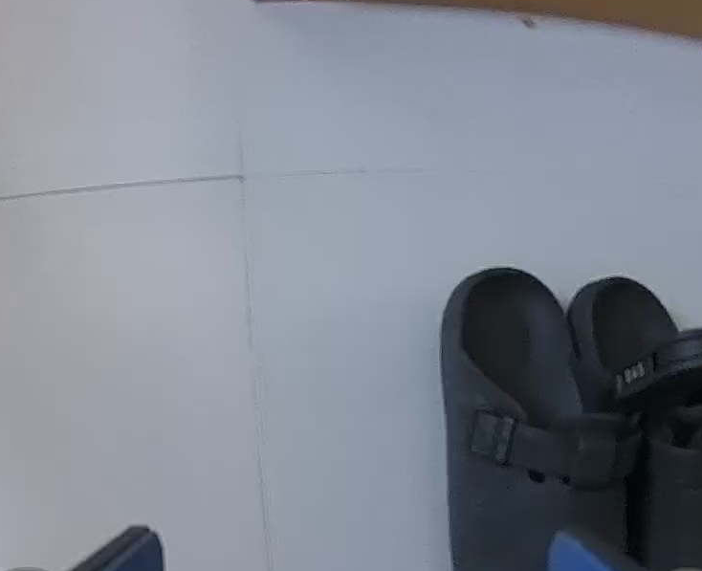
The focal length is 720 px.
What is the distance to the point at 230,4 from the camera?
2.210 feet

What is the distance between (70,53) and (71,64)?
18 millimetres

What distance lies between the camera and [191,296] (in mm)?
513

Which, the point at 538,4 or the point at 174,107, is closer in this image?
the point at 174,107

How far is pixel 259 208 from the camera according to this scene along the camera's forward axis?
21.86 inches

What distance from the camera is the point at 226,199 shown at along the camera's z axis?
557mm

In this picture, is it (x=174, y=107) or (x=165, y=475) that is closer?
(x=165, y=475)

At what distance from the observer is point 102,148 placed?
0.57 meters

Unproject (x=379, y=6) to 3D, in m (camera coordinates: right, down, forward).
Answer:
(0.028, -0.290, 0.690)

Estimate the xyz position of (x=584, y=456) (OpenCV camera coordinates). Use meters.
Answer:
(0.134, 0.096, 0.380)

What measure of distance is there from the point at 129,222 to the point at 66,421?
0.17 m

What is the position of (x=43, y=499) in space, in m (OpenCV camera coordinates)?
(-0.209, 0.140, 0.429)

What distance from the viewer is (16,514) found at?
0.42 m

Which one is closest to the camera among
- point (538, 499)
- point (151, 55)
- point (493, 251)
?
point (538, 499)

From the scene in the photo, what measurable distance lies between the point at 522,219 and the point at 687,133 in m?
0.24

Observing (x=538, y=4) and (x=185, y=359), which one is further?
(x=538, y=4)

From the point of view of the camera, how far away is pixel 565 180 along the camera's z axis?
60.5 centimetres

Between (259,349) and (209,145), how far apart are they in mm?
192

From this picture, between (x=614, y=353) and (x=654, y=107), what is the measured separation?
338 millimetres

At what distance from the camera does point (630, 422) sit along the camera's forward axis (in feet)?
1.28

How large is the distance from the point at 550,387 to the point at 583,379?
0.03m

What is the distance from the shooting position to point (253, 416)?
1.551 ft

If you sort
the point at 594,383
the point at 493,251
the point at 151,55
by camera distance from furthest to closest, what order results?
1. the point at 151,55
2. the point at 493,251
3. the point at 594,383
